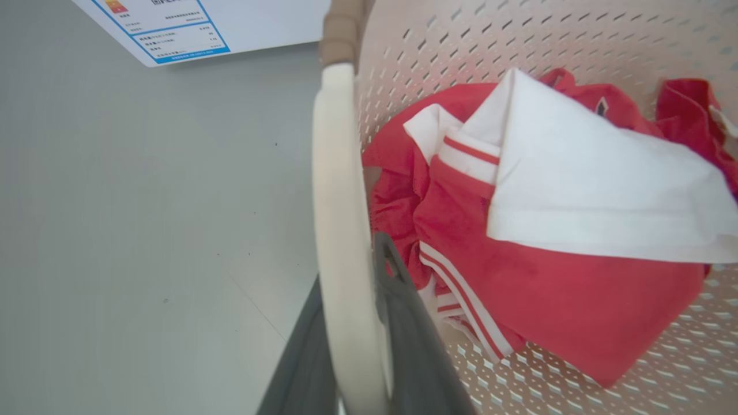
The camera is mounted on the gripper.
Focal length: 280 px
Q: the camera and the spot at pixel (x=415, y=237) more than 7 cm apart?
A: yep
